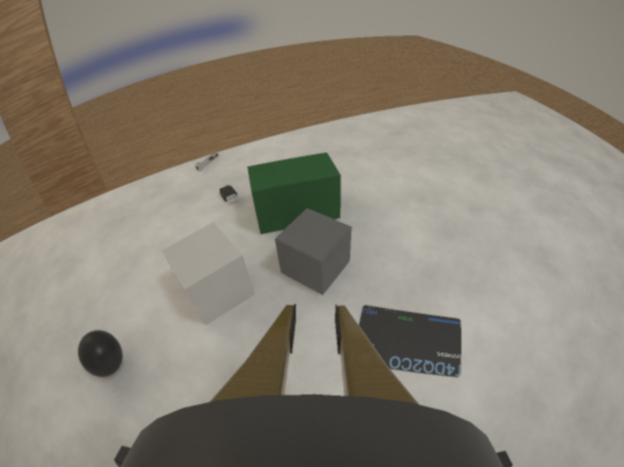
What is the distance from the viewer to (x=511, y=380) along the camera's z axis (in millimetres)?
198

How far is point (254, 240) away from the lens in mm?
325

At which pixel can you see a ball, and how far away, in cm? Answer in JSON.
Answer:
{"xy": [99, 353], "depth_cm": 19.5}

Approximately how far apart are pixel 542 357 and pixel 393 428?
0.262 m

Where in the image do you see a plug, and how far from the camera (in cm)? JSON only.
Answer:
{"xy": [228, 194], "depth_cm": 37.2}

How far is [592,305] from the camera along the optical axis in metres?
0.232

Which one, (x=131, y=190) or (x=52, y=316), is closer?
(x=52, y=316)

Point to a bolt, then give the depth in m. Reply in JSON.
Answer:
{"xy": [206, 162], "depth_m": 0.434}

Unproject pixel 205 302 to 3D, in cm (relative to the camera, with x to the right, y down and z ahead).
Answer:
(-8.4, 5.4, 23.9)

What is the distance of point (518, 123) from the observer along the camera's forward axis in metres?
0.533

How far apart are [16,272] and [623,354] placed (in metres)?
0.713

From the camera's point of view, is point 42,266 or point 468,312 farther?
point 42,266

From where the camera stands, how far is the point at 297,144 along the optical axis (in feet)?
1.545

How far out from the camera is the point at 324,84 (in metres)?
2.640

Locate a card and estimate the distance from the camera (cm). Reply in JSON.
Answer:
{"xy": [414, 340], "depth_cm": 23.4}

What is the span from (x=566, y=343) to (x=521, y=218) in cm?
16.8

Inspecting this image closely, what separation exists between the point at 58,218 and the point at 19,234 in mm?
89

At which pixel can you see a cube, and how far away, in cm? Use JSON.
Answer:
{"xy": [314, 250], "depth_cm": 24.8}

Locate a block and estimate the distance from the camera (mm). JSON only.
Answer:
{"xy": [294, 190], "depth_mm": 302}

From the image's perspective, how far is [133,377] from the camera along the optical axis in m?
0.216

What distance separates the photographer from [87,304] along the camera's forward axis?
26.9 centimetres

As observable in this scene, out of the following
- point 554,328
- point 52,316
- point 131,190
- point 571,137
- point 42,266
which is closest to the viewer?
point 554,328

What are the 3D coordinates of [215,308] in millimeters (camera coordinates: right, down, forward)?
(-80, 62, 250)
